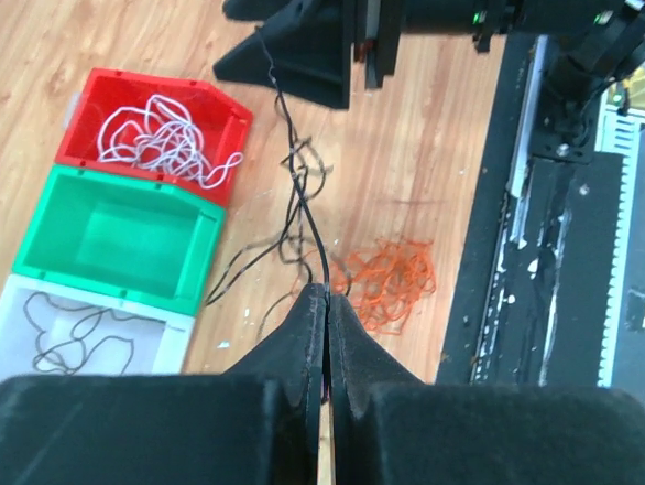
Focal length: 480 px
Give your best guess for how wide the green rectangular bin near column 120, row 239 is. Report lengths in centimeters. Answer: Around 12.0 centimeters across.
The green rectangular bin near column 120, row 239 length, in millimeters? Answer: Estimated 184 millimeters.
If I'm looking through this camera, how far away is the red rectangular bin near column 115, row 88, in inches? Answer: The camera is 21.2 inches from the red rectangular bin near column 115, row 88.
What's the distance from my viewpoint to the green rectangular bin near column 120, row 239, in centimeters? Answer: Depth: 55.3 centimeters.
